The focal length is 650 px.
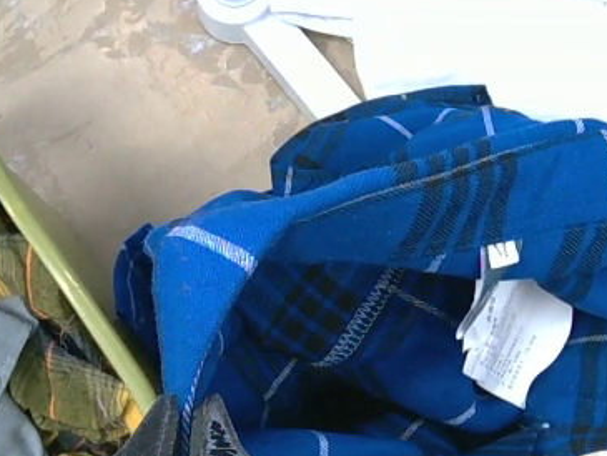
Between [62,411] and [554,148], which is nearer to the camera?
[554,148]

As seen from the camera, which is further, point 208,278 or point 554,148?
point 554,148

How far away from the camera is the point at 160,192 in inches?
17.43

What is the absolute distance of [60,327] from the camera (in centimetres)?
29.8

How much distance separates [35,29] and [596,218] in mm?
412

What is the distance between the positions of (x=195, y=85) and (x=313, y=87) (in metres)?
0.084

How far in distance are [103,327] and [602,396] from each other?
8.18 inches

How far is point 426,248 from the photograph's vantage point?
18.3 cm

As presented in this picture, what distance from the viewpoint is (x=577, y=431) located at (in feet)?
0.902

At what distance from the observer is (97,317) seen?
0.255m

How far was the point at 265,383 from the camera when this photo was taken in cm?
23.8

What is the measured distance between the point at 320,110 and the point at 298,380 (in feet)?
0.756

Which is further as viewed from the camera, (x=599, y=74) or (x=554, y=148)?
(x=599, y=74)

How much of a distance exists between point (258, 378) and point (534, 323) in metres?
0.122

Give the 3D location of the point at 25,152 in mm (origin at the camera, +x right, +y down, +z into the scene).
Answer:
(-197, -54, 448)

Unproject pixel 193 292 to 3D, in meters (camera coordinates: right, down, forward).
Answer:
(-0.023, 0.013, 0.135)

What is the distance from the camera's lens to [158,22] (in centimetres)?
47.0

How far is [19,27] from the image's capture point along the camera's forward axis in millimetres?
469

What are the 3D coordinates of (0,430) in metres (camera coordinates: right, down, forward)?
(-0.158, 0.105, 0.314)

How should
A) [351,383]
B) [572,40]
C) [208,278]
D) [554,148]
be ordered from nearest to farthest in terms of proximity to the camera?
1. [208,278]
2. [554,148]
3. [351,383]
4. [572,40]

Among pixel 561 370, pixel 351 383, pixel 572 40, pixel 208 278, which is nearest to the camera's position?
pixel 208 278

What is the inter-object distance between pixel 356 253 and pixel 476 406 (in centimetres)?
12.9

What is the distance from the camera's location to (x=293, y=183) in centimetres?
38.8
